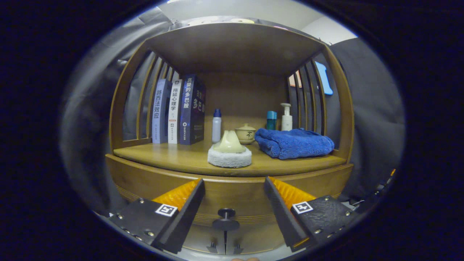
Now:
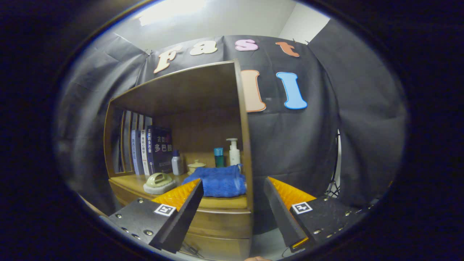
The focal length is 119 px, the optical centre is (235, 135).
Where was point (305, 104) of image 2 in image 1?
[331, 92]
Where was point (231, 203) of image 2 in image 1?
[326, 158]
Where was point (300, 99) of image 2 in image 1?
[328, 86]
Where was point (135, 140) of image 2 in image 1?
[162, 91]
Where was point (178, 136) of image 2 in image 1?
[215, 96]
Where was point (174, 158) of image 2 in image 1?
[216, 119]
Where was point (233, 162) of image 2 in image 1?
[287, 128]
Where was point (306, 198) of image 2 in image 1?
on the gripper
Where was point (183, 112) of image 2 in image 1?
[224, 73]
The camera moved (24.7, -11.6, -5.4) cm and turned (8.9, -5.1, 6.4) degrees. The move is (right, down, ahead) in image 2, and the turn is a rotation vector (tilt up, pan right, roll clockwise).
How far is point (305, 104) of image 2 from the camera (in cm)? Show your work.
In image 1: (331, 92)
Lens distortion: too large to triangulate
Estimated depth ≈ 60.6 cm
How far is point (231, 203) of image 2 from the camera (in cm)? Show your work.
In image 1: (326, 158)
Lens distortion: too large to triangulate
Estimated depth ≈ 23.4 cm
